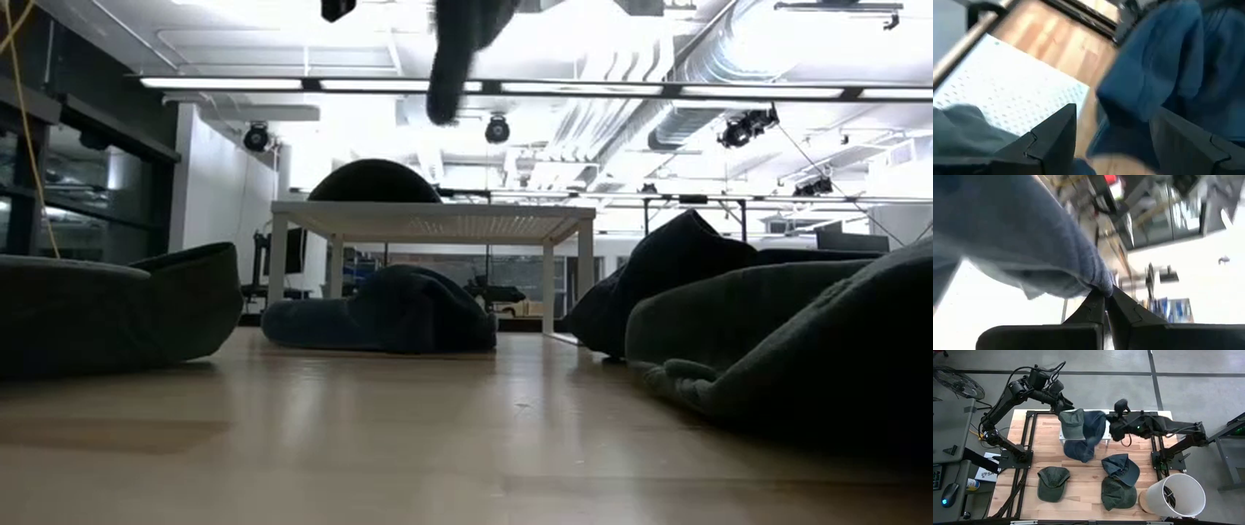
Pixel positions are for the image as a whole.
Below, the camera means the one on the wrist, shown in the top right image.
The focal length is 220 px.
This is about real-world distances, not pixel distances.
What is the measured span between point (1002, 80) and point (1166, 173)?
34.7 centimetres

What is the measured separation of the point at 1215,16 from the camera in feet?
0.626

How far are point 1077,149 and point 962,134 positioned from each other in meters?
0.284

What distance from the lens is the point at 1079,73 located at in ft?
2.068

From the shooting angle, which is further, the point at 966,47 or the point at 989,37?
the point at 966,47

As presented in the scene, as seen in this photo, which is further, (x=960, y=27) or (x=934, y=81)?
(x=960, y=27)

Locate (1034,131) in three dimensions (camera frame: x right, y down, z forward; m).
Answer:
(-0.018, 0.015, 0.077)

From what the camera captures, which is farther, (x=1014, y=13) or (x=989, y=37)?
(x=1014, y=13)

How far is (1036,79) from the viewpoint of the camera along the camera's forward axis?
0.411 meters

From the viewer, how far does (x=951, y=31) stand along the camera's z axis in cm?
143.9

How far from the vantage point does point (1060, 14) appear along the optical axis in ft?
2.328

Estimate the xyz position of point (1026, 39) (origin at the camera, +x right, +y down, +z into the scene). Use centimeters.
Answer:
(-17.2, -13.1, 61.0)

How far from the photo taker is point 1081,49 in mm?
677

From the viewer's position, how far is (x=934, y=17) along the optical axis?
4.703ft

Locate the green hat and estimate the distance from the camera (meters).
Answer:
[949,129], 0.283 meters

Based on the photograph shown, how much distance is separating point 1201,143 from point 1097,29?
0.701m

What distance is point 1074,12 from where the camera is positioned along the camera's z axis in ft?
2.368

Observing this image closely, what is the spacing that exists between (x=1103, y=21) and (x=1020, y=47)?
31.4 cm
